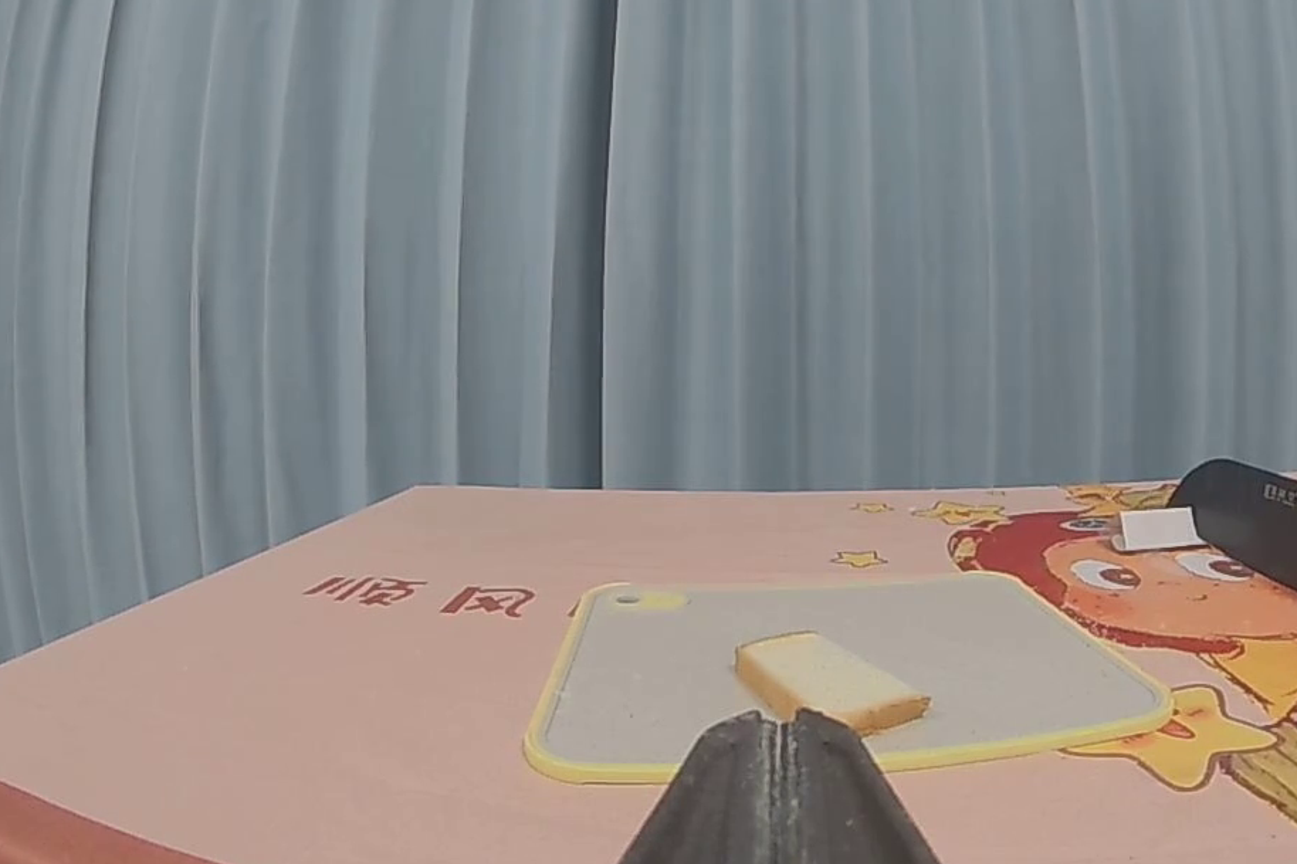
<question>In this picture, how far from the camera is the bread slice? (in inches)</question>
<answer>11.4 inches or so.</answer>
